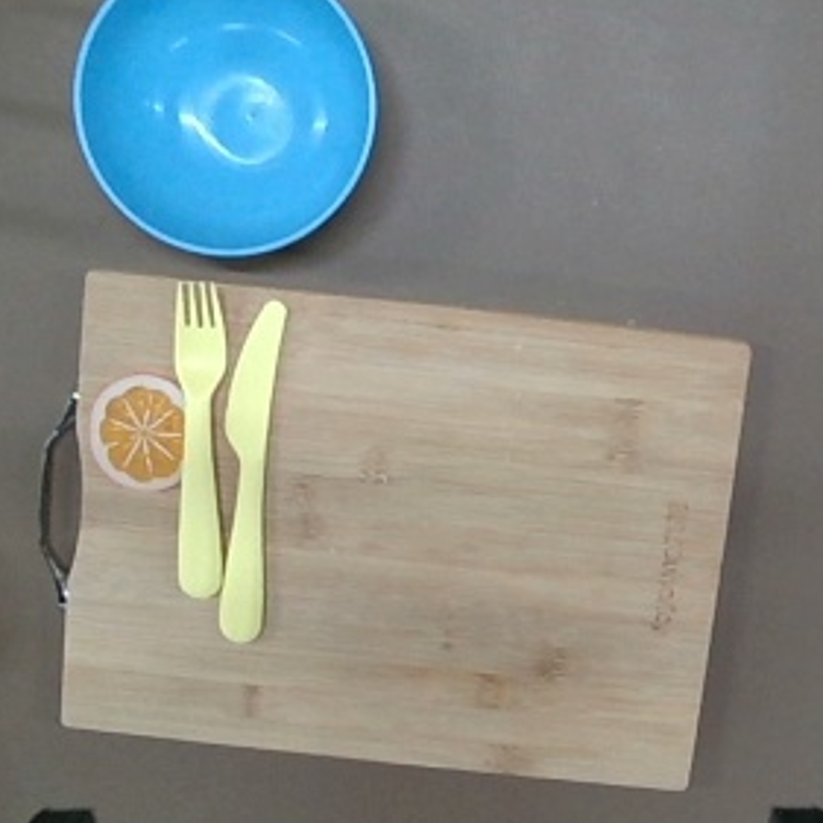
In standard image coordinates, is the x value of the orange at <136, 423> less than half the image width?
Yes.
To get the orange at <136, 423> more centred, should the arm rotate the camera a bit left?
Yes.
